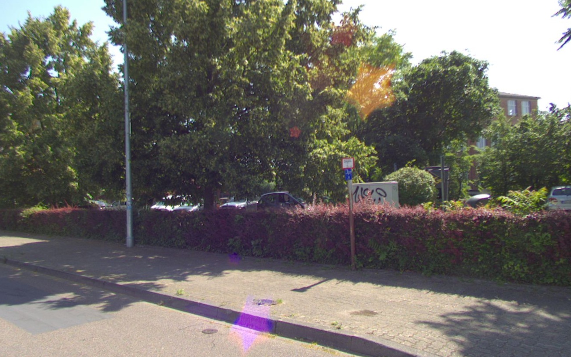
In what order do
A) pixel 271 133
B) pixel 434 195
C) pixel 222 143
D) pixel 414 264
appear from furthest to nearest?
pixel 434 195 > pixel 222 143 > pixel 271 133 > pixel 414 264

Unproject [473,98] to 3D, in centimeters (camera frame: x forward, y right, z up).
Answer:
(2065, 862, 356)

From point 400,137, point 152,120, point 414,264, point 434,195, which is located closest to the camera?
point 414,264

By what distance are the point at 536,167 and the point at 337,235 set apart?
26.2m

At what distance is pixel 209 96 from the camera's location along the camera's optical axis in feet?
36.7

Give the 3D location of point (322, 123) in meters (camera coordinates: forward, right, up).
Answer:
(12.95, 1.08, 1.57)

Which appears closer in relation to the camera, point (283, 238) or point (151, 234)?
point (283, 238)

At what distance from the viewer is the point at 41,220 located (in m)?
16.6

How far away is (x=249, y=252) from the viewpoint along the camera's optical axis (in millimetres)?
9763

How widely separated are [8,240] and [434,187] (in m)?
15.4

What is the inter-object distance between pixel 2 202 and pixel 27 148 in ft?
22.2

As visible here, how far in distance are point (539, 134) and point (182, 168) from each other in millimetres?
24479

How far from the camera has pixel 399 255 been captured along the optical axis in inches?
300

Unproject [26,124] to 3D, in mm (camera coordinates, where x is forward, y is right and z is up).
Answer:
(19830, -12195, 2464)

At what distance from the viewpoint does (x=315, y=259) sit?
8583 mm

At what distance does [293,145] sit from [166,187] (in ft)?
13.4

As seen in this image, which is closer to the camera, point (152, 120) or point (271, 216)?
point (271, 216)

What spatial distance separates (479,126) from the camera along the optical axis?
20.5 m

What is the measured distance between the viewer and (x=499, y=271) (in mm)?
6685

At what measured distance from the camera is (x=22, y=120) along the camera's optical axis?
73.5 ft

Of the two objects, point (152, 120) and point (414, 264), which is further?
point (152, 120)

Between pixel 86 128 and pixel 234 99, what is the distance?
632cm

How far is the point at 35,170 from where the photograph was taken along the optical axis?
22.0m
